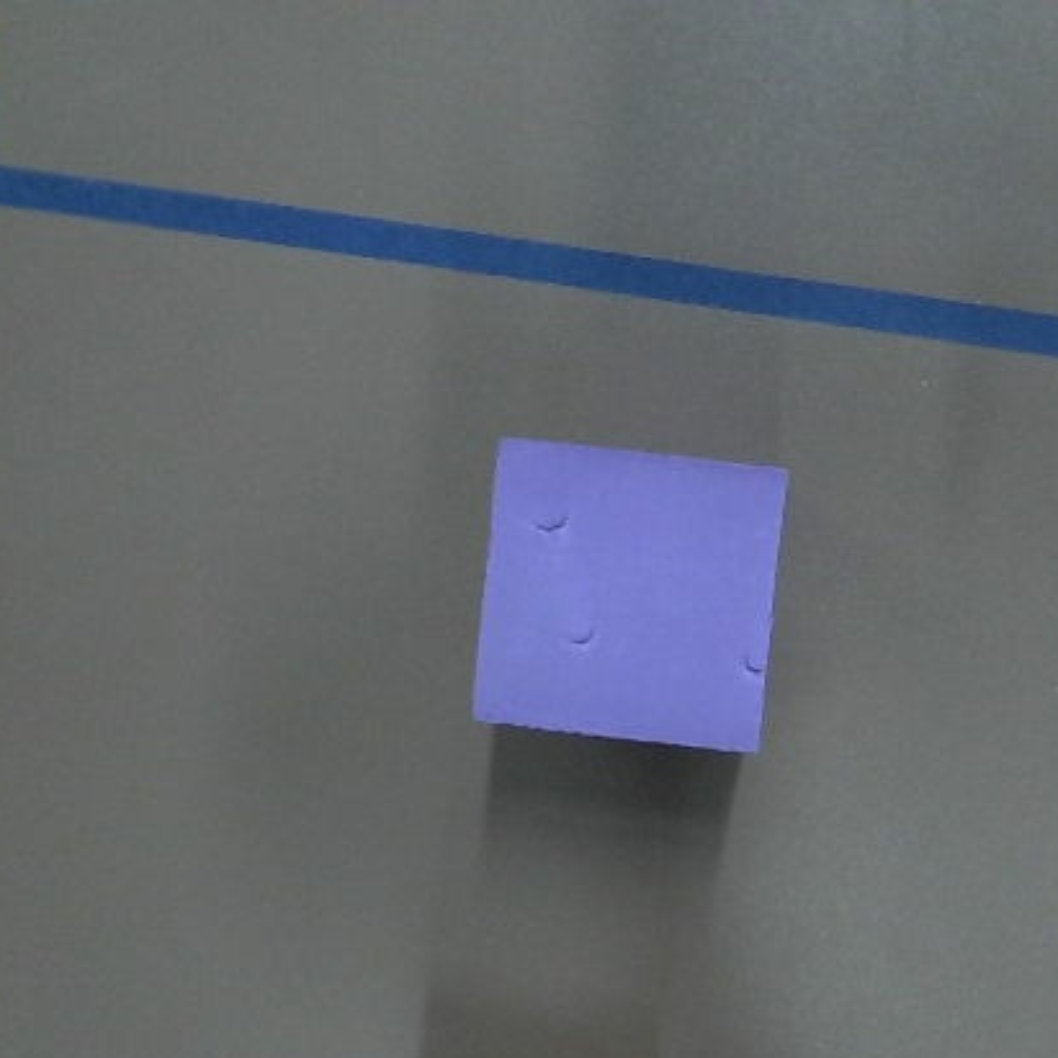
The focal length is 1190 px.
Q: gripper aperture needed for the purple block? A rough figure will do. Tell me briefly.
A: Close to 0.06 metres.
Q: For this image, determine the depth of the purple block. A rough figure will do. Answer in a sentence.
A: Its depth is about 0.25 metres.
